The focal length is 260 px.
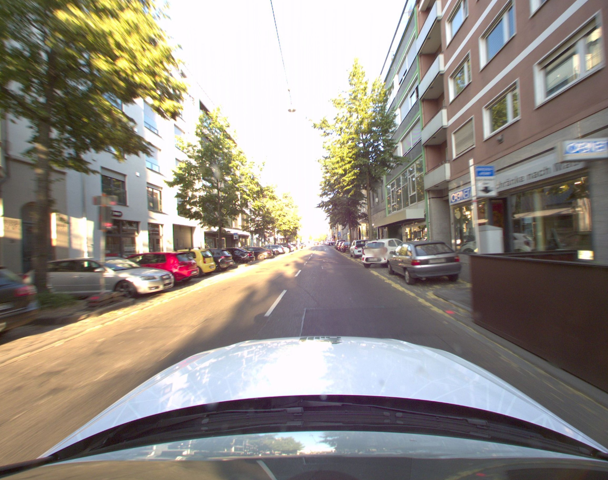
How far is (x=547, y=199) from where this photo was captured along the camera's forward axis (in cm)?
1042

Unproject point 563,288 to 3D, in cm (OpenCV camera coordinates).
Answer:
(287, 53, 268)

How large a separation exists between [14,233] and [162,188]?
10.6m

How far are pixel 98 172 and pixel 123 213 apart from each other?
30.1ft

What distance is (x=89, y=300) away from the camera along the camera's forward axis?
314 inches

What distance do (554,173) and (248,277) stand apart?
11848 mm

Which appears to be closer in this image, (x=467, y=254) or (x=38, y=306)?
(x=467, y=254)

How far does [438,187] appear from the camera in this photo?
14847mm

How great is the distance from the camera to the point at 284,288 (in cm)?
846

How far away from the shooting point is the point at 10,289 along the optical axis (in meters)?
4.85

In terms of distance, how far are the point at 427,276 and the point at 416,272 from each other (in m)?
0.58

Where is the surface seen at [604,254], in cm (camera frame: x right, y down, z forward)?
(734, 35, 587)

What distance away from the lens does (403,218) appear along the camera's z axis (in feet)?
54.3

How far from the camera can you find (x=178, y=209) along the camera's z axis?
18.9 meters

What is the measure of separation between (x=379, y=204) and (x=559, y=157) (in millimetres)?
23545

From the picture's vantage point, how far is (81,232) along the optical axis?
45.0 ft

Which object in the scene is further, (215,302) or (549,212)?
(549,212)

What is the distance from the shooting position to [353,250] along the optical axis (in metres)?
21.3

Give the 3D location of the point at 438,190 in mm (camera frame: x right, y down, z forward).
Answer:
(8330, -3014, 15373)

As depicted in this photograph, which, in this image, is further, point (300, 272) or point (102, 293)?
point (300, 272)

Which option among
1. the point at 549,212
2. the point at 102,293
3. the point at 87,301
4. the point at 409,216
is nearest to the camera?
the point at 87,301

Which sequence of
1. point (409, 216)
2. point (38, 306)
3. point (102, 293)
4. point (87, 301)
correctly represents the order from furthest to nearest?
1. point (409, 216)
2. point (102, 293)
3. point (87, 301)
4. point (38, 306)

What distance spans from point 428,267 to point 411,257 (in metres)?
0.60
